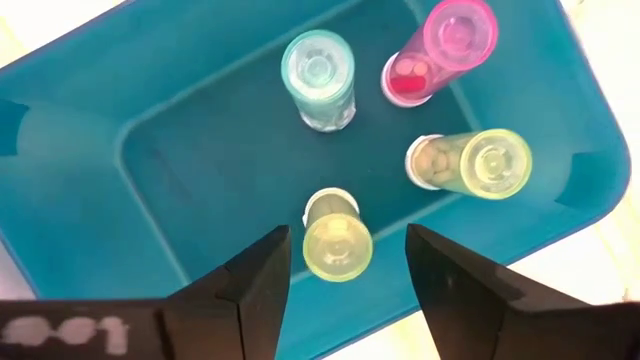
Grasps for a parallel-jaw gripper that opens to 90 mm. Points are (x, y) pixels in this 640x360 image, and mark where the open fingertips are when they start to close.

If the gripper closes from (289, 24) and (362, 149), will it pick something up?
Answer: Yes

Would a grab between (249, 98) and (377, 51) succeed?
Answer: Yes

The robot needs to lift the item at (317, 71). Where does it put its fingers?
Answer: [[262, 92], [374, 94]]

